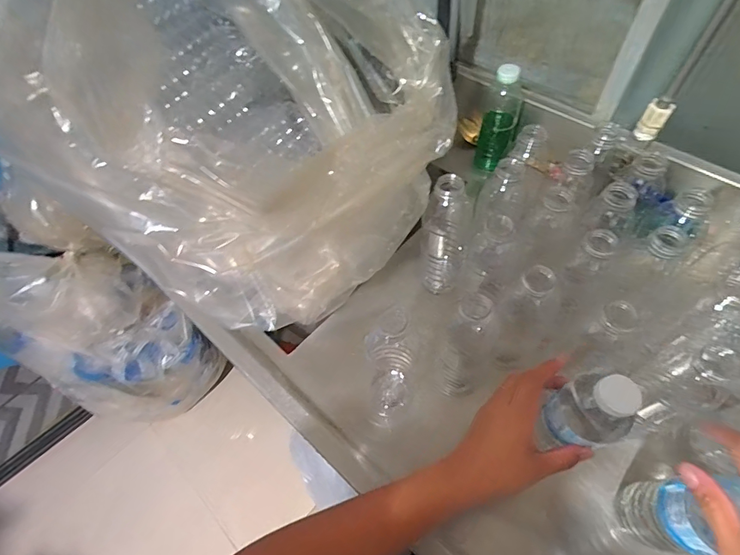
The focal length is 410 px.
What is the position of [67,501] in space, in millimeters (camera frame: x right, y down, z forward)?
(-1131, 838, 1518)

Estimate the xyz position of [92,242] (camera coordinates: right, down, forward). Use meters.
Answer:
(-0.647, -0.081, 0.946)

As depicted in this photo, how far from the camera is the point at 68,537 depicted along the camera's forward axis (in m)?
1.522

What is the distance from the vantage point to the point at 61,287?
923 mm

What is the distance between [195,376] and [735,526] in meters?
1.236

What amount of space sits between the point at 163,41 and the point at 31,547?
1.873m

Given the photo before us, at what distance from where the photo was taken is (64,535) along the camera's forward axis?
1.513 meters

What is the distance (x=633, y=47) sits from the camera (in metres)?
0.590

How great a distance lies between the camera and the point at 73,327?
967mm

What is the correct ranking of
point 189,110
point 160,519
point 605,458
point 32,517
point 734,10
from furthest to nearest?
point 160,519 > point 32,517 > point 734,10 > point 605,458 > point 189,110

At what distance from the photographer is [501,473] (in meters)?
0.366

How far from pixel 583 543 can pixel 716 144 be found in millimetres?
583

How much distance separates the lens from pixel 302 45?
40.7 cm

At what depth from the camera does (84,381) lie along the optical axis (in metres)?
1.064

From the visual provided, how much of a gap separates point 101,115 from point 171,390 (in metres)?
1.057

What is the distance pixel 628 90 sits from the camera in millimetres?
637

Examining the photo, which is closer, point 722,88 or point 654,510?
point 654,510

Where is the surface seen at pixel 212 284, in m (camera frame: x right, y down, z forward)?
(-0.173, 0.007, 0.445)

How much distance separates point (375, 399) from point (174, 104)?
1.417 ft

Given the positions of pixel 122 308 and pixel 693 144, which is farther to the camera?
pixel 122 308

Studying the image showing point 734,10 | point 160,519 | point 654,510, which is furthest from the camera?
point 160,519

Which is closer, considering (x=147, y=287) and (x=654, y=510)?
(x=654, y=510)

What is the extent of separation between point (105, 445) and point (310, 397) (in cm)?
144.0
